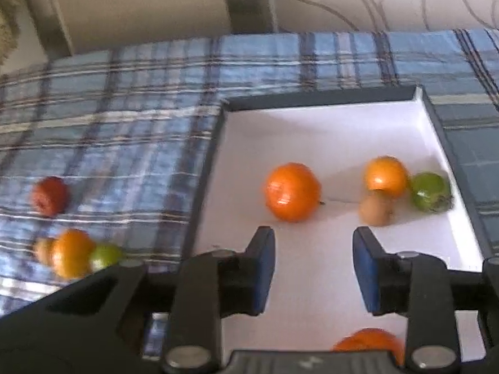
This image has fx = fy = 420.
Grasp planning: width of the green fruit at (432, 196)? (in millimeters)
27 mm

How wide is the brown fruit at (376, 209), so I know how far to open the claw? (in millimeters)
22 mm

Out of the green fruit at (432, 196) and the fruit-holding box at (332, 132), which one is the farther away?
the fruit-holding box

